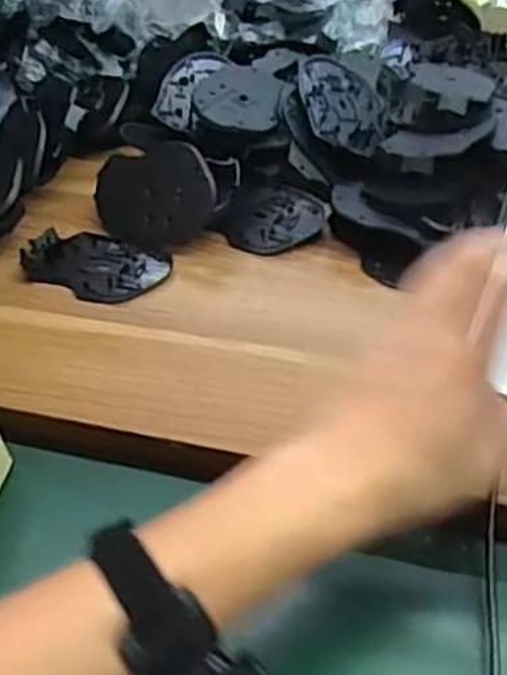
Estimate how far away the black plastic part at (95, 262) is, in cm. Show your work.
Edges: (22, 247), (157, 287)
Real size ≈ 10.8 cm
Apparent size = √((157 - 22)² + (287 - 247)²) = 141 px
Focal length ≈ 780 px
Depth = focal length × real size / apparent size = 780 × 10.8 / 141 = 59.7 cm
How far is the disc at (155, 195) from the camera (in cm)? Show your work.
Edges: (94, 195), (216, 195)
Real size ≈ 9.6 cm
Apparent size = 216 - 94 = 122 px
Depth = focal length × real size / apparent size = 780 × 9.6 / 122 = 61.4 cm
